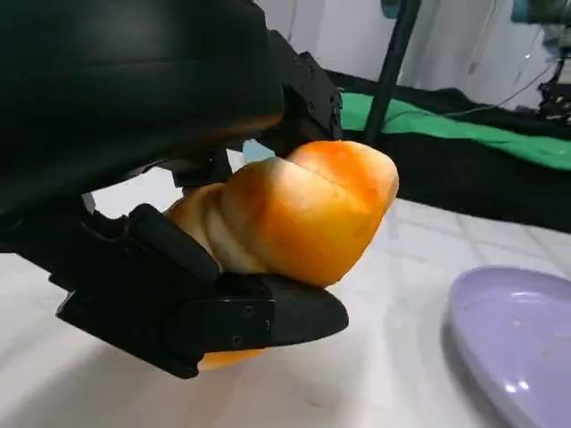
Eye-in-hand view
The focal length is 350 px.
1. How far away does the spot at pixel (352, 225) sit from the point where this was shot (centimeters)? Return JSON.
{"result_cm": 10.6}
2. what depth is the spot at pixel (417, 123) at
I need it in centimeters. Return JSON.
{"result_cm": 47.5}
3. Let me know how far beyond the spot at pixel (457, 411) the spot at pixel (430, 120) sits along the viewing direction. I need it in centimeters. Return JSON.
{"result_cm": 31.8}
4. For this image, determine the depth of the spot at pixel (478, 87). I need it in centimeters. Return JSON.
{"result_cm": 143.2}
